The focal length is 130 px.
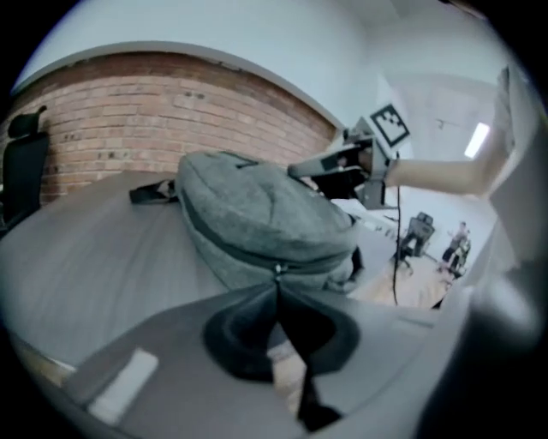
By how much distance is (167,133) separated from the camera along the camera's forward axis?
0.474 metres

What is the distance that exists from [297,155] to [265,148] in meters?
0.267

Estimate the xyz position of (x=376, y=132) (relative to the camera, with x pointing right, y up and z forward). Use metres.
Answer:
(0.126, 0.109, 0.116)

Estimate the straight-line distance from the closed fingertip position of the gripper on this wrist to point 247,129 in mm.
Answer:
833

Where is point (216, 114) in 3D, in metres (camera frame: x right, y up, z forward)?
(-0.321, 0.578, 0.550)

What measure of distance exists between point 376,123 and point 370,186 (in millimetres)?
86

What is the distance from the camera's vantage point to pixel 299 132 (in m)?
0.828

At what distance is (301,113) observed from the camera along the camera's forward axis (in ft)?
2.508

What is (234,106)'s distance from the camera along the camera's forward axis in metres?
0.571

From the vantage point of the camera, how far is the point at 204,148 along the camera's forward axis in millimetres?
607

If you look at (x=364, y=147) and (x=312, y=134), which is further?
(x=312, y=134)

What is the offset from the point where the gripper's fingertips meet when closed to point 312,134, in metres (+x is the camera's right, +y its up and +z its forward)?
(0.291, 0.730, 0.773)

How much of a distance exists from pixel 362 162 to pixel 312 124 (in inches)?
38.54

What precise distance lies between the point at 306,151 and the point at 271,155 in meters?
0.319

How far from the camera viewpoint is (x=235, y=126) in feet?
2.062

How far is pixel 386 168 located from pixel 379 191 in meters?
0.037

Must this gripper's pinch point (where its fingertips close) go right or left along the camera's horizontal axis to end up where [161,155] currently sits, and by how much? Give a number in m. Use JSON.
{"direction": "left", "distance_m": 0.610}

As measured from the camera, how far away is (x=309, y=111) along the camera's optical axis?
2.560 feet

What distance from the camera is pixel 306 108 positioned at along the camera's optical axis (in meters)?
0.760

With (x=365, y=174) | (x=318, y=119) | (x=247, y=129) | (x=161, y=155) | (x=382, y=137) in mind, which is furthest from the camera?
(x=318, y=119)

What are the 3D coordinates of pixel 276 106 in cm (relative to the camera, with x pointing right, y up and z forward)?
(1.3, 73.2, 67.3)

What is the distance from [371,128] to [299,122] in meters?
0.898

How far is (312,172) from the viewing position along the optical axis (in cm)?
16.8

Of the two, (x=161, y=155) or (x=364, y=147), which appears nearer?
(x=364, y=147)

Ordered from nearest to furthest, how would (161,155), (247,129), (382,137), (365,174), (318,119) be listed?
(382,137) < (365,174) < (161,155) < (247,129) < (318,119)
